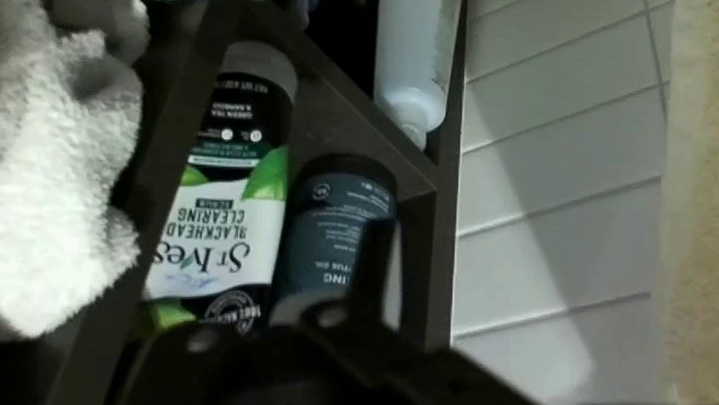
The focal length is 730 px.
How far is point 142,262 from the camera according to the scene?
0.288 m

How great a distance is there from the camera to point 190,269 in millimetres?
344

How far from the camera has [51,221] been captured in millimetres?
255

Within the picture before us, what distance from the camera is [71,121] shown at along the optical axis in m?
0.259

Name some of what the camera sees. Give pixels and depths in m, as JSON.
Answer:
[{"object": "dark blue-grey container", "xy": [339, 226], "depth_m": 0.432}, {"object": "white bottle", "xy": [423, 12], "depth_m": 0.529}]

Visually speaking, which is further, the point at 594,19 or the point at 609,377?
the point at 594,19

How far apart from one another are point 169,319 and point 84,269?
3.10 inches

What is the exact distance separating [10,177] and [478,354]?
268mm

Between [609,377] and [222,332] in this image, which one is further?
[609,377]

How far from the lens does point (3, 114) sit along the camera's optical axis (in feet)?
0.827

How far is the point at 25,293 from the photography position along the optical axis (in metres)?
0.259

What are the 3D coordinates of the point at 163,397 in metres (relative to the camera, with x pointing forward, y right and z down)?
(0.102, -0.025, 0.025)

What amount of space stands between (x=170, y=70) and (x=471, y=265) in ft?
0.726

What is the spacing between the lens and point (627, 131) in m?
0.441

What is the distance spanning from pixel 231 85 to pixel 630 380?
0.250 m

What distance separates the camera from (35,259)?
25.6cm

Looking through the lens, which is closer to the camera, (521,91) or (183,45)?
(183,45)

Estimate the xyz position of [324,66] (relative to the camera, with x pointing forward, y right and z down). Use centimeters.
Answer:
(41.6, -1.9, -7.7)
